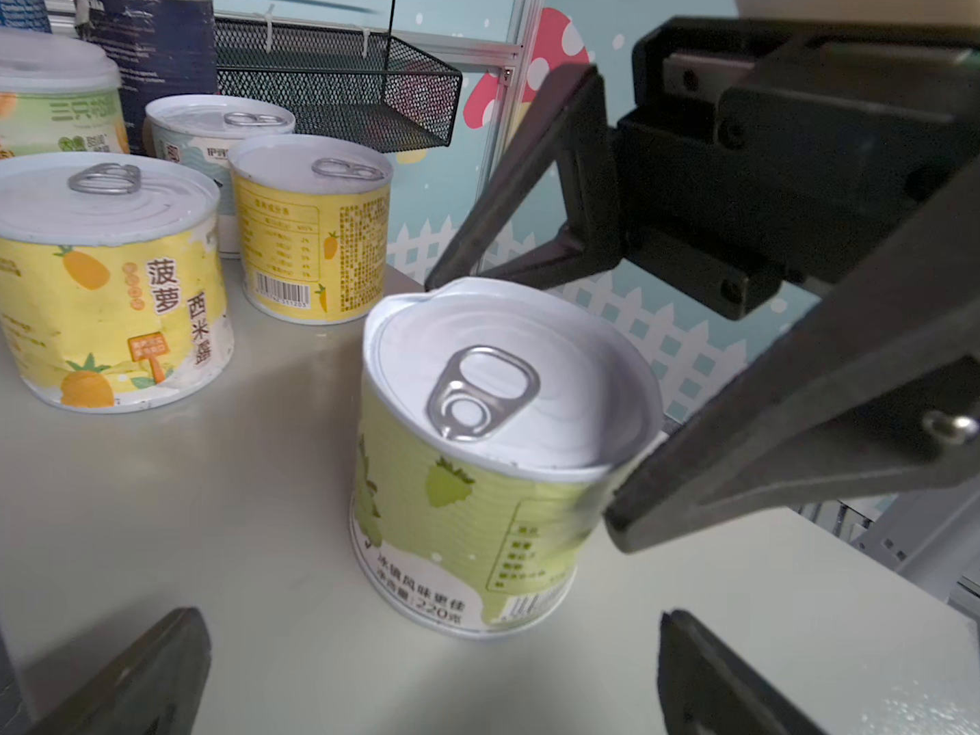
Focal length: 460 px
(1) I need the approach-axis distance from the fingertips to the green-labelled can at (509, 394).
a. 7.5 cm
b. 4.8 cm
c. 3.1 cm
Solution: c
(2) The navy can at (149, 21): how far in front of the fingers, along the direction the hand points?
a. 16.5 cm
b. 7.6 cm
c. 24.2 cm
d. 11.2 cm
Solution: c
(3) How far ahead of your fingertips is the yellow-labelled can at (308, 183), counting only the way the gripper faces?
a. 5.0 cm
b. 14.5 cm
c. 24.6 cm
d. 8.6 cm
Solution: b
